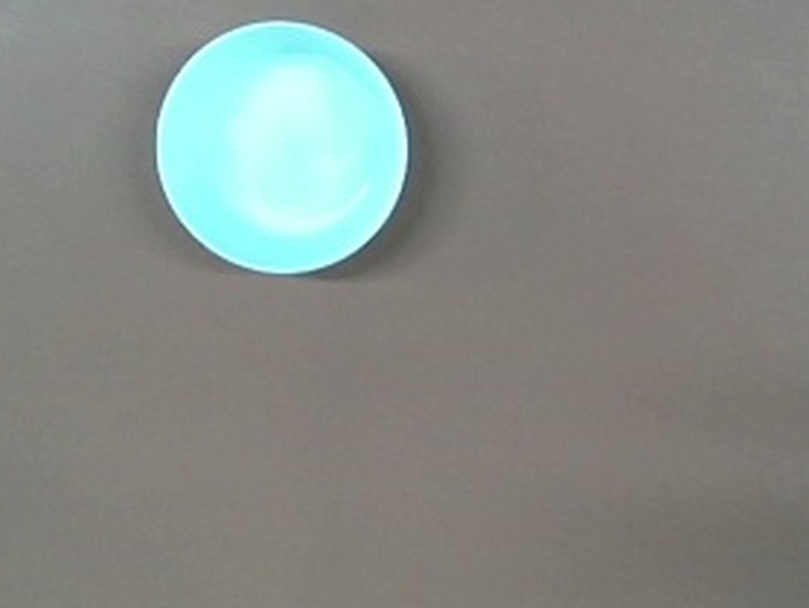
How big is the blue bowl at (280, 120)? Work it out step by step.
Real size ≈ 12.3 cm
Opposite edges: (282, 21), (282, 272)
Size in pixels = 272 − 21 = 251 px
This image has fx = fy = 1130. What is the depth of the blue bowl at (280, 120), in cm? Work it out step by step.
Depth = focal length × real size ÷ size in pixels = 1130 × 12.3 ÷ 251 = 55.4 cm
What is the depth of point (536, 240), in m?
0.58
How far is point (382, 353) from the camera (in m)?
0.59
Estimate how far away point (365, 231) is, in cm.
55.9
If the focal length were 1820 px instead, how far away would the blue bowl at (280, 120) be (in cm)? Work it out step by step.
Depth = focal length × real size ÷ size in pixels = 1820 × 12.3 ÷ 251 = 89.2 cm
